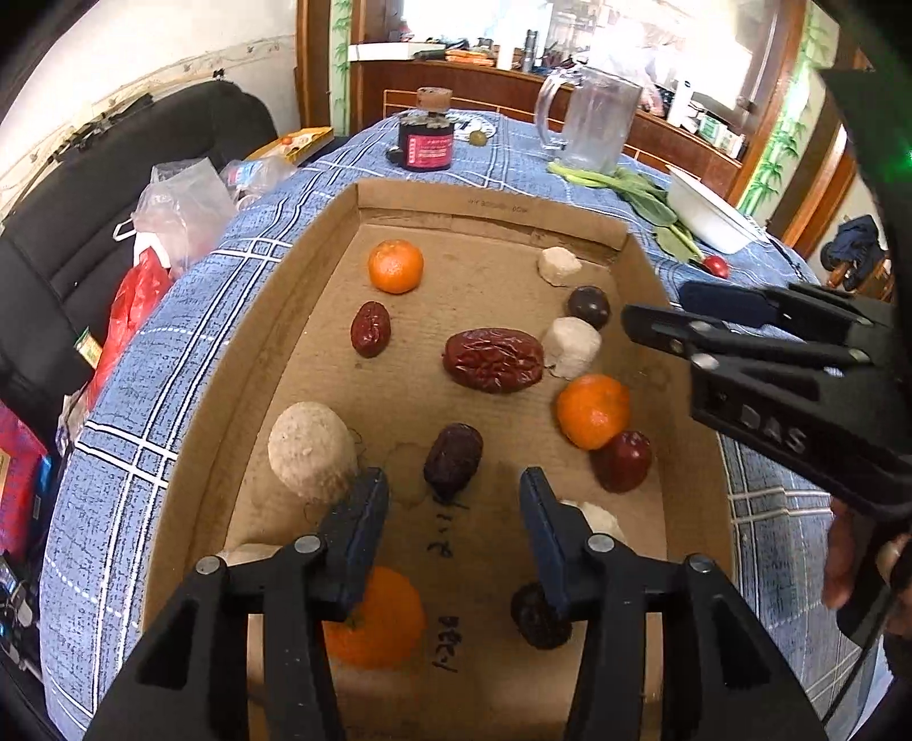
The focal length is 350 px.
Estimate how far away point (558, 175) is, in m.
0.34
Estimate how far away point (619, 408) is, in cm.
13.6
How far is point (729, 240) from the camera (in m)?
0.28
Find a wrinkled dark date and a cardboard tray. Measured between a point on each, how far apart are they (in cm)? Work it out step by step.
Wrinkled dark date: at (495, 361), depth ≈ 14.8 cm
Cardboard tray: at (479, 240), depth ≈ 23.5 cm
Gap across the image ≈ 9.2 cm
Depth gap = 23.5 − 14.8 = 8.7 cm
Distance = √(gap across the image² + depth gap²) = √(9.2² + 8.7²) = 12.7 cm
